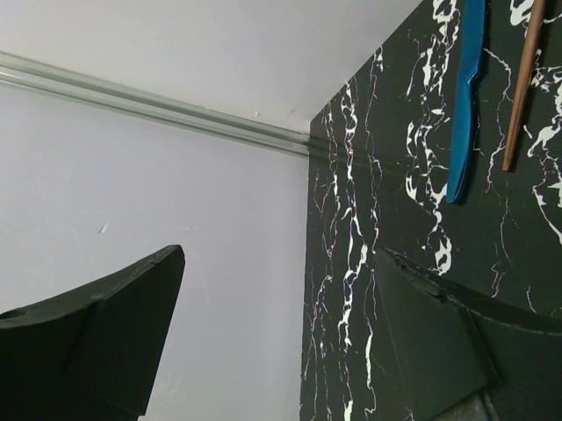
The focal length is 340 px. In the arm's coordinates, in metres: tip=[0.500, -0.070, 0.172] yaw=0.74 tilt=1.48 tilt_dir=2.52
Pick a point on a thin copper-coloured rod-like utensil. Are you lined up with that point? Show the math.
Thin copper-coloured rod-like utensil: at (533, 31)
Where the gripper would land if lowered vertically: (521, 296)
Offset right in the image ≈ 0.065 m
Offset up in the image ≈ 0.159 m
Image right, in the arm's axes = (cos(yaw), sin(yaw)) = (cos(0.74), sin(0.74)) = (0.738, 0.674)
Image up, in the arm's axes = (-sin(yaw), cos(yaw)) = (-0.674, 0.738)
Move = offset right × image right + offset up × image up = 0.065 × (0.738, 0.674) + 0.159 × (-0.674, 0.738) = (-0.059, 0.161) m
New position = tip + move = (0.500, -0.070) + (-0.059, 0.161) = (0.441, 0.091) m
Length of the move = √((-0.059)² + 0.161²) = 0.171 m
Lined up (within 0.02 m)? 0.171 ≥ 0.02, so no
